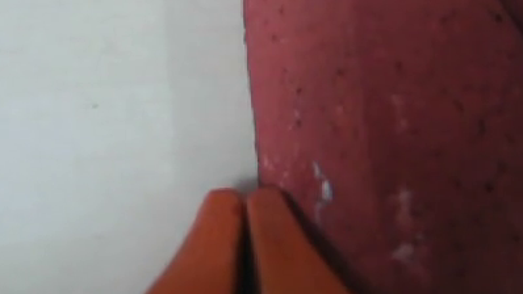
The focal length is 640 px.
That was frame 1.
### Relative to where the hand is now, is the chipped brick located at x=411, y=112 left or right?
Right

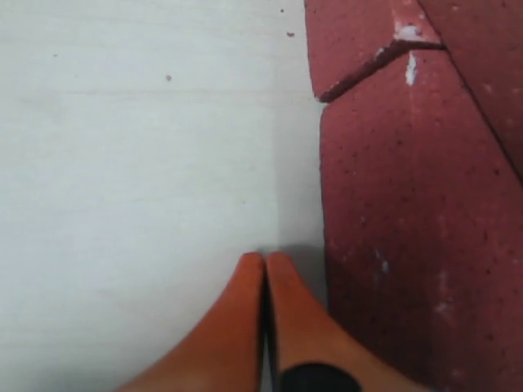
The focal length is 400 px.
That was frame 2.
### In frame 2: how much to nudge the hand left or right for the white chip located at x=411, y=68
3.6 centimeters right

